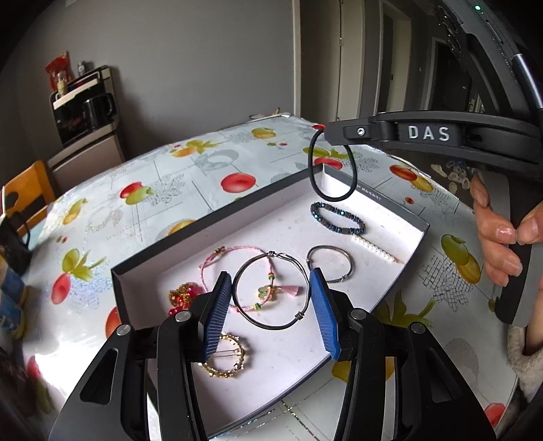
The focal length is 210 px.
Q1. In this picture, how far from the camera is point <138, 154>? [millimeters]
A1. 1077 mm

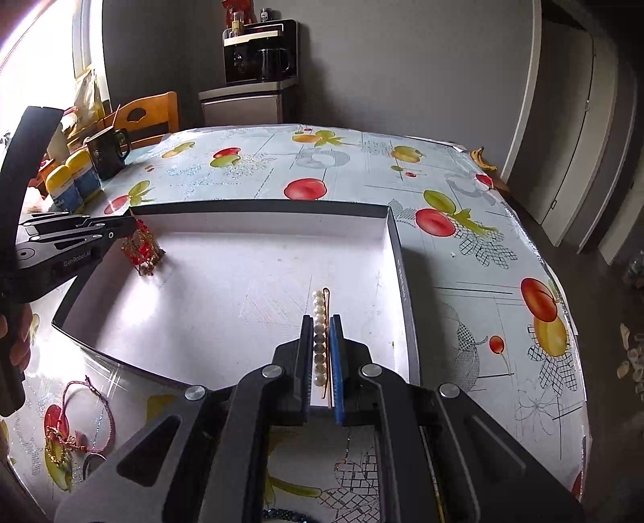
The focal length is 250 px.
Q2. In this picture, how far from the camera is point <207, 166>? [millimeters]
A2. 373 mm

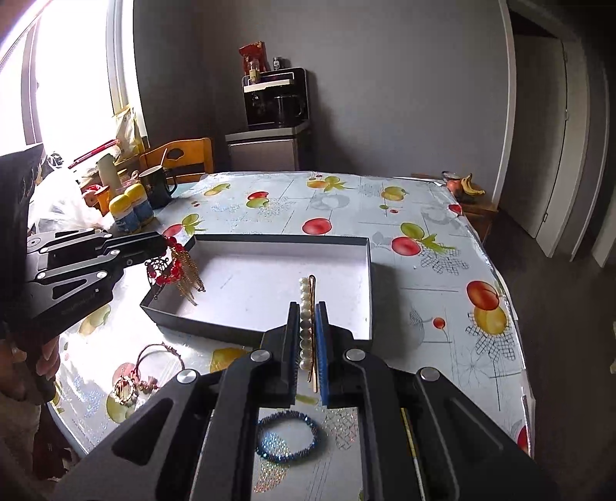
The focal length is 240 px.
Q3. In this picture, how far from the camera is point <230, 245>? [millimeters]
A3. 382 mm

